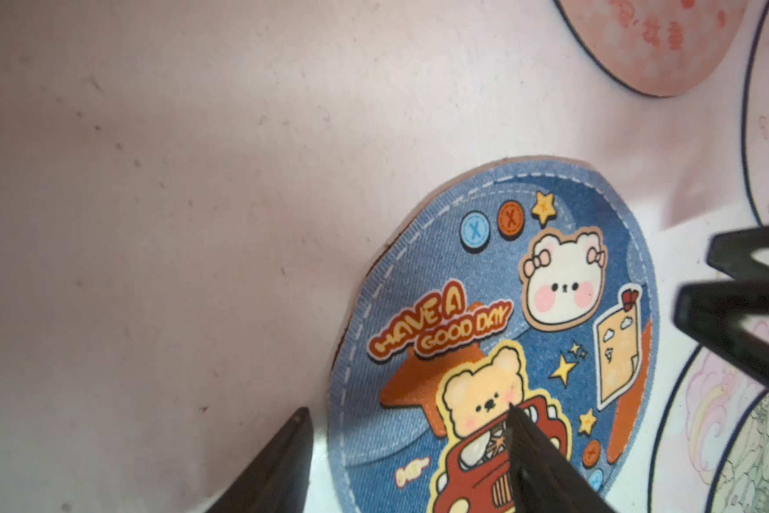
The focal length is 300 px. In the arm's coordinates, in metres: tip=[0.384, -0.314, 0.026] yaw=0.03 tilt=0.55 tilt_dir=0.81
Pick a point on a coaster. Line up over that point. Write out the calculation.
Coaster: at (508, 303)
Where the gripper would land: (390, 406)
Gap right in the picture ≈ 0.050 m
Gap up in the picture ≈ 0.032 m
Picture right, in the arm's axes = (cos(yaw), sin(yaw)) = (cos(0.03), sin(0.03)) = (1.000, 0.030)
Picture up, in the arm's axes = (-sin(yaw), cos(yaw)) = (-0.030, 1.000)
Move = gap right × picture right + gap up × picture up = 0.050 × (1.000, 0.030) + 0.032 × (-0.030, 1.000) = (0.049, 0.034) m
Goal = tip + move = (0.384, -0.314) + (0.049, 0.034) = (0.433, -0.280) m
Distance to move = √(0.049² + 0.034²) = 0.060 m
Lined up already (within 0.02 m)? 0.060 ≥ 0.02, so no
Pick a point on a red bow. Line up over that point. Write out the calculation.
Red bow: at (631, 295)
Where the gripper would land: (390, 406)
Gap right in the picture ≈ 0.131 m
Gap up in the picture ≈ 0.027 m
Picture right, in the arm's axes = (cos(yaw), sin(yaw)) = (cos(0.03), sin(0.03)) = (1.000, 0.030)
Picture up, in the arm's axes = (-sin(yaw), cos(yaw)) = (-0.030, 1.000)
Move = gap right × picture right + gap up × picture up = 0.131 × (1.000, 0.030) + 0.027 × (-0.030, 1.000) = (0.130, 0.031) m
Goal = tip + move = (0.384, -0.314) + (0.130, 0.031) = (0.514, -0.283) m
Distance to move = √(0.130² + 0.031²) = 0.134 m
Lined up already (within 0.02 m)? 0.134 ≥ 0.02, so no
